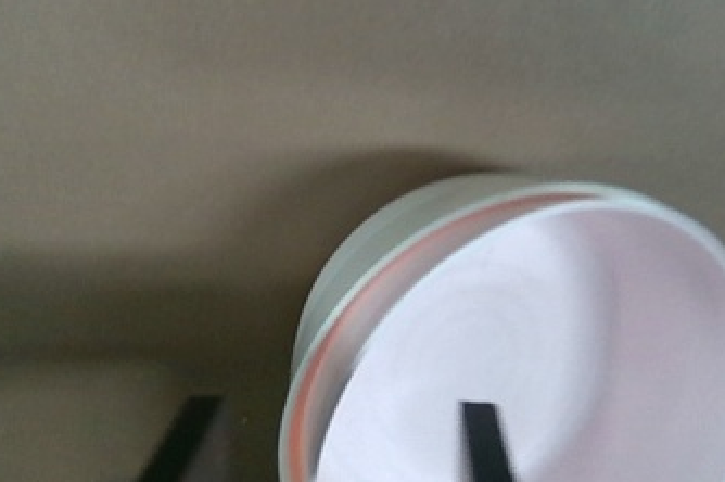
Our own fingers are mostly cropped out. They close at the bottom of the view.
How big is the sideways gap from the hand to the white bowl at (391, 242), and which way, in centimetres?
Right 1.0 centimetres
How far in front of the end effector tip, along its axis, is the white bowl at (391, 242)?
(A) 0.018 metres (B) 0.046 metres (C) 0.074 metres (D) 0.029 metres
(A)
